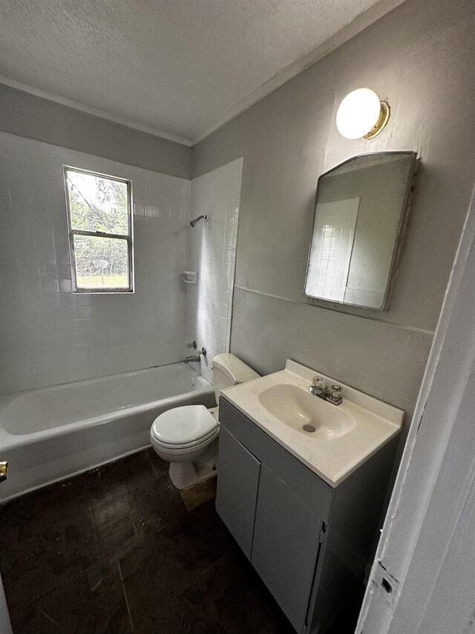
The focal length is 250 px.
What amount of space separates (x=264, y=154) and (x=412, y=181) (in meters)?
0.92

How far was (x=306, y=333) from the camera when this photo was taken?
1.36m

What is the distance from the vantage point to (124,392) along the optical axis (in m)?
2.38

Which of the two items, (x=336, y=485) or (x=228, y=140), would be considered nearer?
(x=336, y=485)

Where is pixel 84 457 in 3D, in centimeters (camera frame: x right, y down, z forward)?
(-105, 96, 168)

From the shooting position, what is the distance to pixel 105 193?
2.06 meters

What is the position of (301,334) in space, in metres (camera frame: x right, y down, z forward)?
(0.36, 0.10, 1.38)

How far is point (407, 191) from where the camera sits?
3.04 feet

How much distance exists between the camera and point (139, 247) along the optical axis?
2260 mm

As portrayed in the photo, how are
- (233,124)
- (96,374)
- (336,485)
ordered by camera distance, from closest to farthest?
(336,485) → (233,124) → (96,374)

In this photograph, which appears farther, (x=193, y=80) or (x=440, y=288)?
(x=193, y=80)

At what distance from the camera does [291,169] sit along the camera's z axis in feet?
4.49

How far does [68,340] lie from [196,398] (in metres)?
1.21

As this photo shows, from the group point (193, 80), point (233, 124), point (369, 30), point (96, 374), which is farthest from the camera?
point (96, 374)

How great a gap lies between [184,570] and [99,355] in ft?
5.69

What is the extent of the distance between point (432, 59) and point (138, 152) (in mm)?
2014

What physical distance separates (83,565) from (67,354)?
149cm

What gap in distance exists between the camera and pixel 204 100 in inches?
65.5

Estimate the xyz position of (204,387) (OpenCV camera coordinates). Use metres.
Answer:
(-0.29, 0.63, 2.20)

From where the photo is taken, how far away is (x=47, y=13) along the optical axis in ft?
3.67

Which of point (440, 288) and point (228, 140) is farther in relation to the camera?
point (228, 140)

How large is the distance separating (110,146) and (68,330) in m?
1.54

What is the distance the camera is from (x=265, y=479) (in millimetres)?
1002
